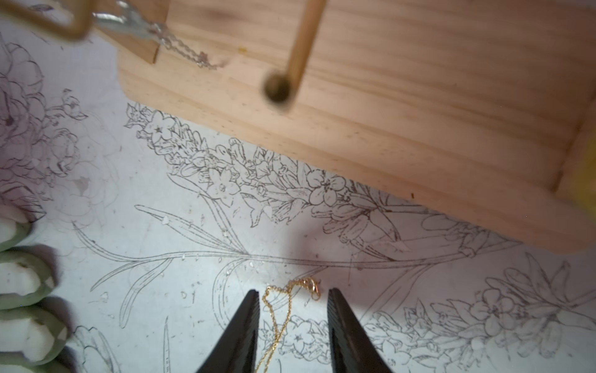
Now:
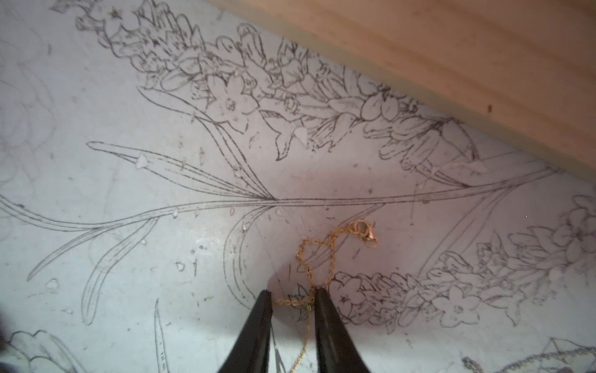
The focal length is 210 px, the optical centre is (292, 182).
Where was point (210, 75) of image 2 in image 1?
[211, 168]
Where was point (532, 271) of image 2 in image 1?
[455, 338]
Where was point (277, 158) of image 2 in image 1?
[251, 226]
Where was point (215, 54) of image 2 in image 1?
[214, 155]
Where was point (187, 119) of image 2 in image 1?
[195, 195]
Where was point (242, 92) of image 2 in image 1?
[230, 180]
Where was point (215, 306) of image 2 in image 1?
[204, 328]
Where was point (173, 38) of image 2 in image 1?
[190, 145]
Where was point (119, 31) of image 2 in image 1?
[159, 139]
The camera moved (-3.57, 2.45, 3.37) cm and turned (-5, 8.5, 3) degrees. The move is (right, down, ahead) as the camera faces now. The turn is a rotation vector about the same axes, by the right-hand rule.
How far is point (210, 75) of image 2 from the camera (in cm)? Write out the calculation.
Match in image 1: (211, 168)
Lens distortion: small, but non-square pixels can throw off triangulation
Depth by eye ≈ 8.5 cm
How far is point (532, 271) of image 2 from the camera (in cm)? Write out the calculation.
Match in image 1: (455, 338)
Lens distortion: small, but non-square pixels can throw off triangulation
Depth by eye ≈ 9.3 cm
